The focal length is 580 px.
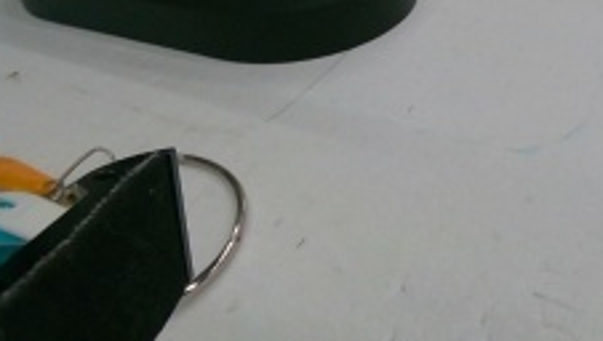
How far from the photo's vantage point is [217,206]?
0.783 ft

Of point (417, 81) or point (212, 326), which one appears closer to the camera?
point (212, 326)

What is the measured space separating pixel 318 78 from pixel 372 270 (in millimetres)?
128

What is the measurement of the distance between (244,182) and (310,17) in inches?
4.00

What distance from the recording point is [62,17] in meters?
0.386

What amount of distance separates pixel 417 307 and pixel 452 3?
0.706 ft

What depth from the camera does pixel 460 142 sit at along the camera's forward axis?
0.242 meters

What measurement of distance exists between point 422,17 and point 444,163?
130 millimetres

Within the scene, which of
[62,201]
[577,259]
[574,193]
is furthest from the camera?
[62,201]

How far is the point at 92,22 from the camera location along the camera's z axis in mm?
373

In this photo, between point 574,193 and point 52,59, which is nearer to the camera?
point 574,193

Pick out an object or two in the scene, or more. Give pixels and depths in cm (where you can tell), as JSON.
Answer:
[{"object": "tray", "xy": [236, 25], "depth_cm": 30.6}, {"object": "metal ring", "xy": [230, 214]}]

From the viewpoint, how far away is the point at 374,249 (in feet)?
0.681

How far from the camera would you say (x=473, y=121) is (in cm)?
25.1

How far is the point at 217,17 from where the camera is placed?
30.8cm

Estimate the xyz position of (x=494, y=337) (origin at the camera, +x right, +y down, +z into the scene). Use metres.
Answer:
(0.059, 0.051, 0.172)

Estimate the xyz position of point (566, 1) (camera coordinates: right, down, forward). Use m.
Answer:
(0.157, -0.100, 0.319)

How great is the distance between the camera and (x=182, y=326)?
199 mm
